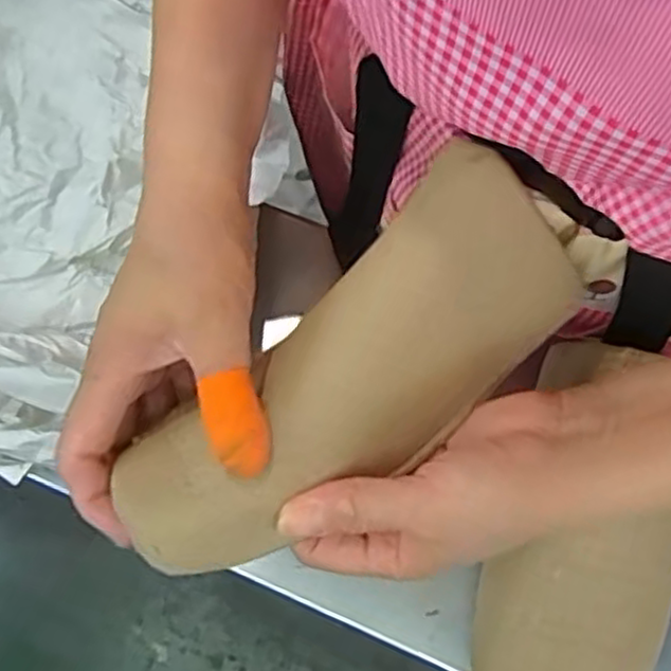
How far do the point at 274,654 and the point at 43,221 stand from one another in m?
0.302

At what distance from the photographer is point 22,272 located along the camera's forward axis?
46.1 cm

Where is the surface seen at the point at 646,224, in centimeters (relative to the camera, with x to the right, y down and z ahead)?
(10.4, -3.7, 24.0)

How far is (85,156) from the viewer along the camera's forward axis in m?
0.463

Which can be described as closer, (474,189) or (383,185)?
(474,189)

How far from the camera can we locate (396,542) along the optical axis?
28.6 cm

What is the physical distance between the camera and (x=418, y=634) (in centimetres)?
43.8

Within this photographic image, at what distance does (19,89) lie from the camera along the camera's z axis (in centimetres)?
48.9

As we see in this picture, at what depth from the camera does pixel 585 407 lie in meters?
0.271

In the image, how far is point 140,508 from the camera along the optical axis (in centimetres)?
28.4

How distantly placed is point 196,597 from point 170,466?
0.218 m

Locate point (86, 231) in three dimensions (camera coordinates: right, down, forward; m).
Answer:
(-0.142, -0.060, 0.443)

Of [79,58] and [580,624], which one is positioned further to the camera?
[79,58]

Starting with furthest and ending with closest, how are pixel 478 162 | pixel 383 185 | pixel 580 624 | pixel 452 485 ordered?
pixel 383 185 → pixel 580 624 → pixel 478 162 → pixel 452 485

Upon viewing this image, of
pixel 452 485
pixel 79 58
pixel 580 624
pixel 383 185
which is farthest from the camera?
pixel 79 58

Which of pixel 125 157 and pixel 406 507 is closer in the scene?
pixel 406 507

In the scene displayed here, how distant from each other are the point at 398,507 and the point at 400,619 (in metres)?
0.212

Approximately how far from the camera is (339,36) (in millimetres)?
434

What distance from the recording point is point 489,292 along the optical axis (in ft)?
0.982

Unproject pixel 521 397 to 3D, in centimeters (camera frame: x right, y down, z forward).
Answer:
(7.4, 2.5, 28.6)

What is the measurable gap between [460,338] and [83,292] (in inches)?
9.81

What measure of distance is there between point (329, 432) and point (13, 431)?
214 mm

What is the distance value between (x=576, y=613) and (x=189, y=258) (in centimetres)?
25.8
